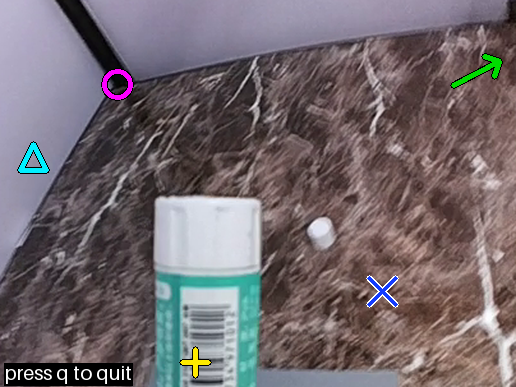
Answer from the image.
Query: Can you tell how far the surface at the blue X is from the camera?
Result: Maybe 0.356 m.
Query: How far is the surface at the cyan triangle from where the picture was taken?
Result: 0.646 m, roughly.
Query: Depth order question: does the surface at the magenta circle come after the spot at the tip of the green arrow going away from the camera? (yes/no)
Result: yes
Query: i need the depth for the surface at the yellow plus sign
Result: Maybe 0.068 m.
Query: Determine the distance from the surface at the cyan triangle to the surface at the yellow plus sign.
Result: Close to 0.683 m.
